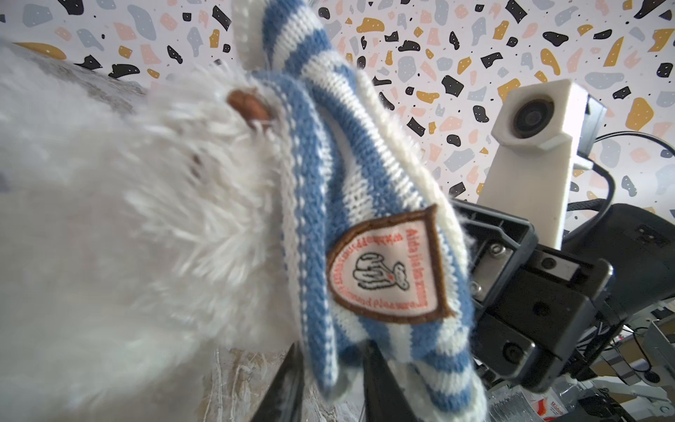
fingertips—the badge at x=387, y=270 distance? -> roughly 47 millimeters
